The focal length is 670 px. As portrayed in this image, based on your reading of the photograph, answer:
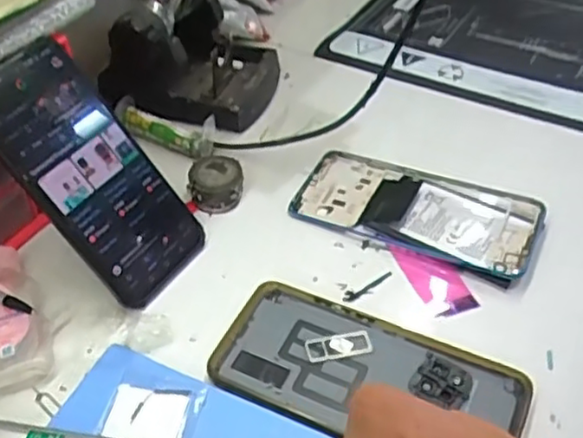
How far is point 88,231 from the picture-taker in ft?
1.332

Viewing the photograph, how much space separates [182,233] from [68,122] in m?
0.102

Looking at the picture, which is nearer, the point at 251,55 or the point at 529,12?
the point at 251,55

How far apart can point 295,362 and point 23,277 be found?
18.5 centimetres

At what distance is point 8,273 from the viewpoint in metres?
0.423

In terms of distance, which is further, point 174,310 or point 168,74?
point 168,74

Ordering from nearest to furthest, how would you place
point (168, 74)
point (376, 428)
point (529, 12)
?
point (376, 428)
point (168, 74)
point (529, 12)

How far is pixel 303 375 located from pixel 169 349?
82mm

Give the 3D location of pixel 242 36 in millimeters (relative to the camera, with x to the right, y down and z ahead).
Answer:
(-49, -180, 660)

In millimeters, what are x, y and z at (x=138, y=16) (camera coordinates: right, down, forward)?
(-118, -156, 510)

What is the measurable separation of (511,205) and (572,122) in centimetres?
12.8

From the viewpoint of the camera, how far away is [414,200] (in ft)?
1.567

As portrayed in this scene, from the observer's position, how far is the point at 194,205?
48.0cm

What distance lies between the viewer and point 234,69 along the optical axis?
1.997 feet

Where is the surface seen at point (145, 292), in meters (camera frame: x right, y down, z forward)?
(-0.092, 0.046, 0.420)

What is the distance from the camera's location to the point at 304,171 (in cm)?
51.2

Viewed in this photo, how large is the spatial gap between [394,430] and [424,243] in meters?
0.286

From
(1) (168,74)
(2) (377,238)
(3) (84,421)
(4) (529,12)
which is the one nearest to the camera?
(3) (84,421)

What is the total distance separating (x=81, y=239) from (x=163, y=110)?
0.195 meters

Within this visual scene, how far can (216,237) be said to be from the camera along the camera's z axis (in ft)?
1.524

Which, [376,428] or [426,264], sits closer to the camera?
[376,428]

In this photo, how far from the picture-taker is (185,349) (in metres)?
0.395

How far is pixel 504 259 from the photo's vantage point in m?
0.429
